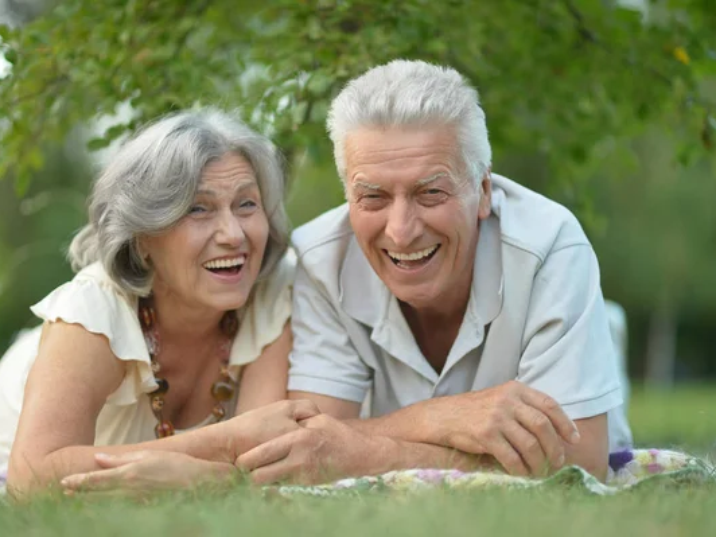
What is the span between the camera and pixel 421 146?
12.1 feet

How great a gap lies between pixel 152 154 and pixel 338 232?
0.78 meters

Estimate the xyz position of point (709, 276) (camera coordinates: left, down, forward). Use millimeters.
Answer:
(-8878, 204, 27324)

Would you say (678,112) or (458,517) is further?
(678,112)

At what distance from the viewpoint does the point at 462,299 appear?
408 centimetres

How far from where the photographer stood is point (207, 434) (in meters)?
3.56

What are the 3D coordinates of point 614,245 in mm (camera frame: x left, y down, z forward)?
(-6300, -562, 26582)

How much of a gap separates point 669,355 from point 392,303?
91.9 feet

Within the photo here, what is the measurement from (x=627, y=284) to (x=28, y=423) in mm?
25112

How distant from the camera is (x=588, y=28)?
5.43 m

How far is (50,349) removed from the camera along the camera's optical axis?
378 cm

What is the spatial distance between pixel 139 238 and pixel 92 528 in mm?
1743

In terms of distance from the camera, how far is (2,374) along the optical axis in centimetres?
543

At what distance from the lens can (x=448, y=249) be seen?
150 inches

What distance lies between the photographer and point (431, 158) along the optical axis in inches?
144

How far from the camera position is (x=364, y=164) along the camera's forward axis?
3.73 m

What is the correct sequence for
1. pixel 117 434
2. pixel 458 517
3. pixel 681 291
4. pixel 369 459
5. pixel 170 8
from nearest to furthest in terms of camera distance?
pixel 458 517 < pixel 369 459 < pixel 117 434 < pixel 170 8 < pixel 681 291

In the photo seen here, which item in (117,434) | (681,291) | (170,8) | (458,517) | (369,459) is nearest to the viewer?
(458,517)

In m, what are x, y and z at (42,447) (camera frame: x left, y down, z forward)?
(1.04, 0.59, 3.53)

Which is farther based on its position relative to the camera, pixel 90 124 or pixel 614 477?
pixel 90 124

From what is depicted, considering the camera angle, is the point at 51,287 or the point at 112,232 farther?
the point at 51,287

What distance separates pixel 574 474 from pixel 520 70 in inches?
114

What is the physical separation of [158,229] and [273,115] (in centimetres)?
105
